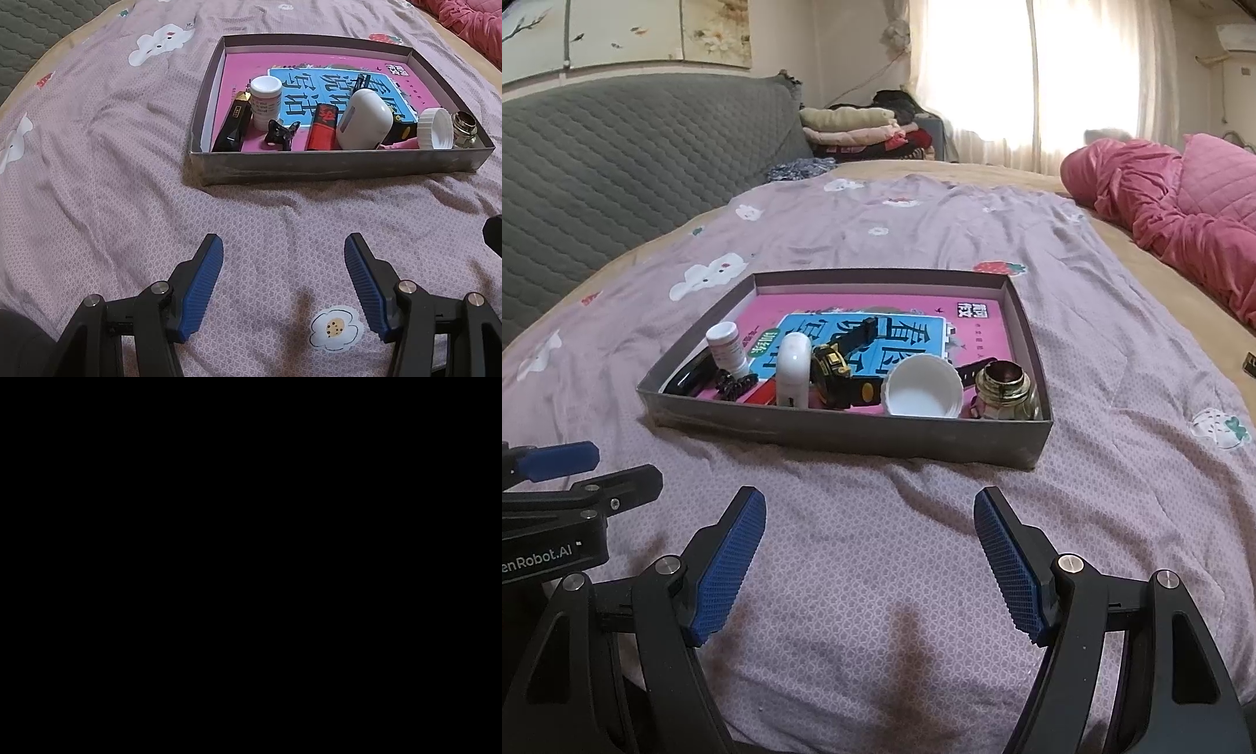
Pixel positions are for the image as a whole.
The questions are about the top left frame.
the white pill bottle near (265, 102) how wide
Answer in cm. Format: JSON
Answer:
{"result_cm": 2.4}
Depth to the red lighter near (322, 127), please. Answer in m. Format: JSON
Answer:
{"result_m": 0.218}
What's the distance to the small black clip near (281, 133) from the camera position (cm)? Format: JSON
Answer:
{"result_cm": 20.8}
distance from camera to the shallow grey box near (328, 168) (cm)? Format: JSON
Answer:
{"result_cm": 19.2}
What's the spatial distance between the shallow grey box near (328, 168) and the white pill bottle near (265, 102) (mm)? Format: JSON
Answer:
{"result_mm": 74}
